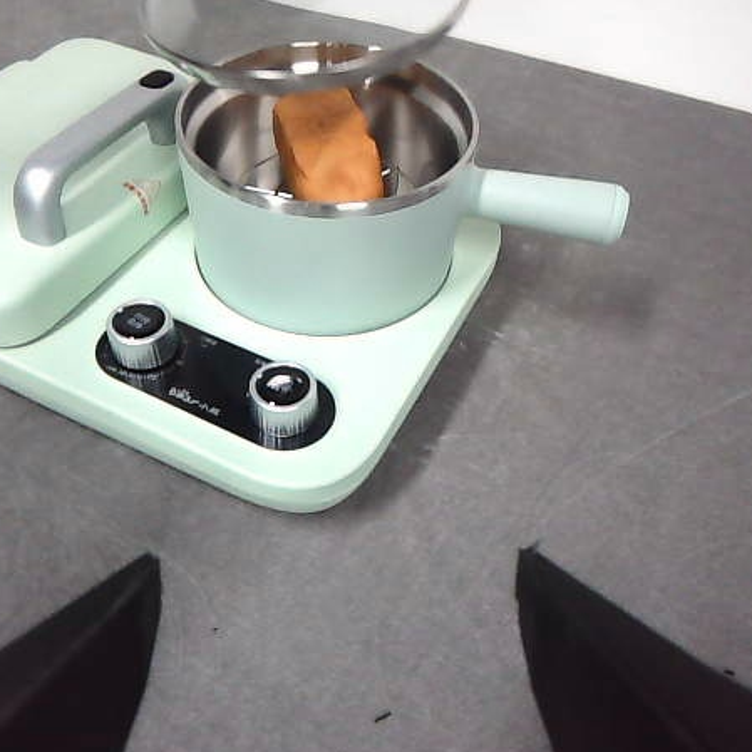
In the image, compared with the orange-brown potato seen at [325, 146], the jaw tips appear lower.
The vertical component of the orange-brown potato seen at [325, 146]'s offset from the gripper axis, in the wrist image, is 5cm up.
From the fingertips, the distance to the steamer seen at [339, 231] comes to 25cm.
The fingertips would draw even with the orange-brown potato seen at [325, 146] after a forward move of 30cm.
